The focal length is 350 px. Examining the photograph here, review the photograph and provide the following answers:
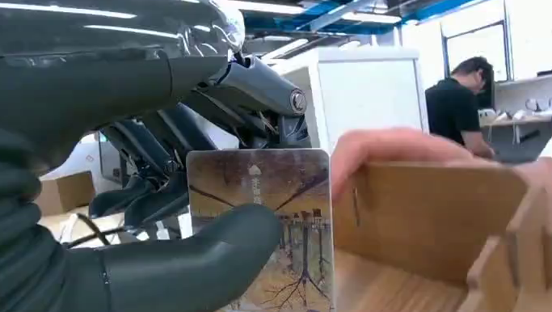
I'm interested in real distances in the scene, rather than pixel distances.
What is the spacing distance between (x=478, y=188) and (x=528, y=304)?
5.1 cm

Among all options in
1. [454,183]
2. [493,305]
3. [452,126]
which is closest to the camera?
[493,305]

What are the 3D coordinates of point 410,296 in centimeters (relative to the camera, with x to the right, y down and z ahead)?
(7.2, 7.5, 18.1)

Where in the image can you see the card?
(299,259)

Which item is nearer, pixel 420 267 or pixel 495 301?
pixel 495 301

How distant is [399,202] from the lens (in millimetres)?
193

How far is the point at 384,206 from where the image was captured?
203mm

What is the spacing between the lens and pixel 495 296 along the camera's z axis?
0.378 feet

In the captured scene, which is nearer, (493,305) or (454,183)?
(493,305)

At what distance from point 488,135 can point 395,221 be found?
240.2 cm

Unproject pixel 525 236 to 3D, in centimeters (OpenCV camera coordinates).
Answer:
(9.3, 3.0, 12.6)

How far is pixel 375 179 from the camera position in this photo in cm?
20.4

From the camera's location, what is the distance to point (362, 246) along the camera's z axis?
225 millimetres

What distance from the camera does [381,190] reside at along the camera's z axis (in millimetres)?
202

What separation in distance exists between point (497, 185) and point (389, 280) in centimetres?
8.3

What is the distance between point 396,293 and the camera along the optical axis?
187 mm

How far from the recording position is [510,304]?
0.399 ft

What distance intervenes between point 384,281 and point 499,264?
8.9 cm

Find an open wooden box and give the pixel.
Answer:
(431,224)
